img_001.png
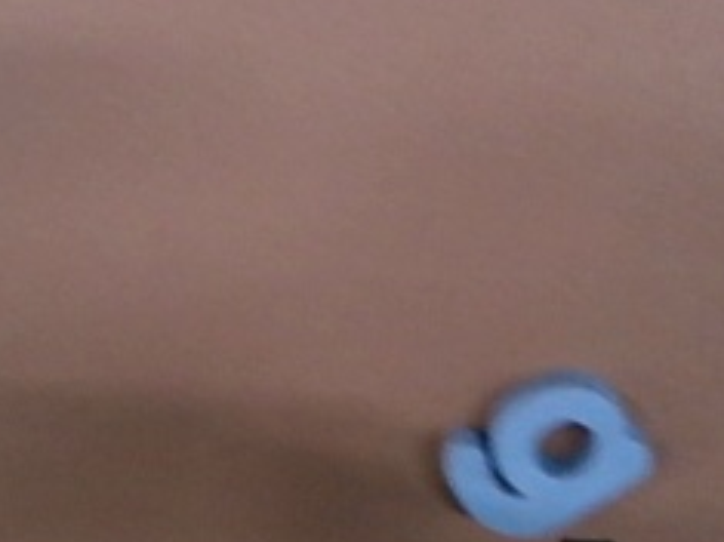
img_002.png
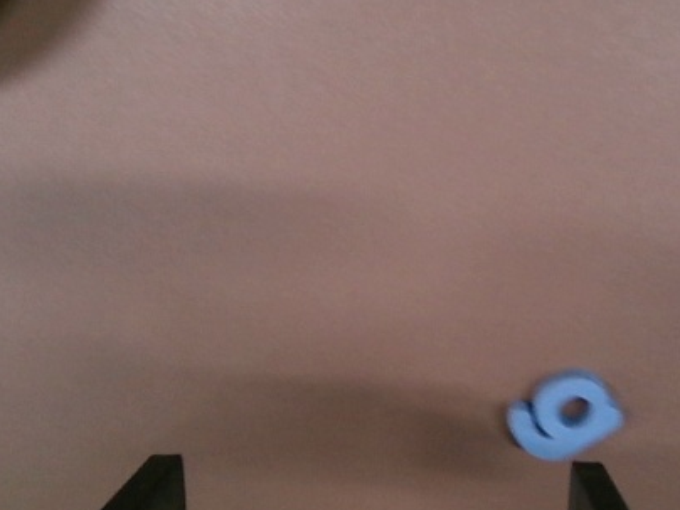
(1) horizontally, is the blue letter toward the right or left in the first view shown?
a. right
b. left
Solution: a
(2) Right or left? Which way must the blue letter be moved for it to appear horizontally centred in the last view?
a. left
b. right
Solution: a
